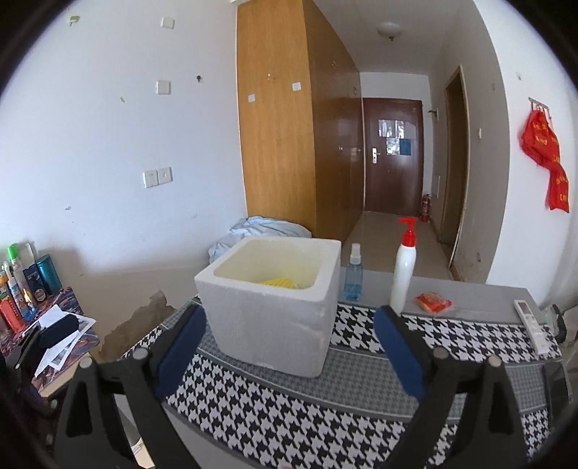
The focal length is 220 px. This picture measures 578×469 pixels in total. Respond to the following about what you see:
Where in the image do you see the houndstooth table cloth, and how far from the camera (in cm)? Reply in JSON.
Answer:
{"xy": [325, 411], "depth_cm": 24.1}

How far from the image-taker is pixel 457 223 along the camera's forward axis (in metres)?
2.182

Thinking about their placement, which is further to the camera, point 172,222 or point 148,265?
point 172,222

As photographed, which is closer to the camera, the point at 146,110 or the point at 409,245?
the point at 409,245

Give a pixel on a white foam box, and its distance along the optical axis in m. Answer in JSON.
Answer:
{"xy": [275, 318], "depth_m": 0.259}

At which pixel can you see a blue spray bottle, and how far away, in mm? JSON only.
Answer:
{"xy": [352, 274], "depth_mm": 455}

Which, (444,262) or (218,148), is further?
(444,262)

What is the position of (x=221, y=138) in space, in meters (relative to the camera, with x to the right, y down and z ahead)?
(-0.470, -0.749, 1.367)

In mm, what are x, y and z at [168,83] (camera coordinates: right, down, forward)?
(-687, -925, 861)

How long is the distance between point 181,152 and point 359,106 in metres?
2.935

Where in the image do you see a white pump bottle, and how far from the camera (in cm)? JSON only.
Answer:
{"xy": [405, 267], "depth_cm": 36.7}

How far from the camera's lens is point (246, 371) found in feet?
1.039

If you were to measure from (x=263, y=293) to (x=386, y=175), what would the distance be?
3.773 metres

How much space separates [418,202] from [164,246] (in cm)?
373.8

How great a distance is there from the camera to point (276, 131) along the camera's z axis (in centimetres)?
140.0

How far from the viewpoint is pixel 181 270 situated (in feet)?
4.081

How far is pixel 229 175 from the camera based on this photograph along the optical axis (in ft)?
4.987

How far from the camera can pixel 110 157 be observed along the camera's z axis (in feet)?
2.359

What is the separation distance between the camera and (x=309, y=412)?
0.243 meters

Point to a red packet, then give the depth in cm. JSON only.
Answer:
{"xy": [434, 302], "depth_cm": 39.2}

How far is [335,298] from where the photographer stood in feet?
1.130

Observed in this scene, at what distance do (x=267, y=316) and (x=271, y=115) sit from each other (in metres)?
1.495

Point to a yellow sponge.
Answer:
(276,281)
